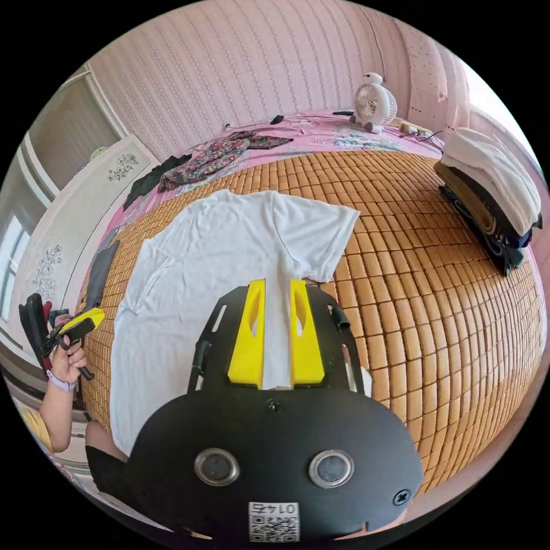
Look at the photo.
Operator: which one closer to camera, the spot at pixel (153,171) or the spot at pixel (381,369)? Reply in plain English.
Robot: Comparing the spot at pixel (153,171) and the spot at pixel (381,369), the smaller distance from the camera belongs to the spot at pixel (381,369).
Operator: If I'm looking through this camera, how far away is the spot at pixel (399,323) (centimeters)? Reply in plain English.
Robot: Measured from the camera, the spot at pixel (399,323) is 15 centimeters away.
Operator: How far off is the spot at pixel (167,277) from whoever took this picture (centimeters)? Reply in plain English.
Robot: The distance between the lens and the spot at pixel (167,277) is 28 centimeters.
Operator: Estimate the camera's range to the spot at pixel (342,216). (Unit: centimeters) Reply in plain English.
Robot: Along the camera's viewing axis, the spot at pixel (342,216) is 23 centimeters out.
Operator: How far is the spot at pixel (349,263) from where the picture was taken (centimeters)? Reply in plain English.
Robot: Measured from the camera, the spot at pixel (349,263) is 20 centimeters away.
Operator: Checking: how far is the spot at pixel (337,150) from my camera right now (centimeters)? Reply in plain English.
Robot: The distance from the camera to the spot at pixel (337,150) comes out to 36 centimeters.
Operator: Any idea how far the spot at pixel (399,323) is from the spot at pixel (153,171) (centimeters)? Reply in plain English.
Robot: The straight-line distance between the spot at pixel (399,323) and the spot at pixel (153,171) is 139 centimeters.
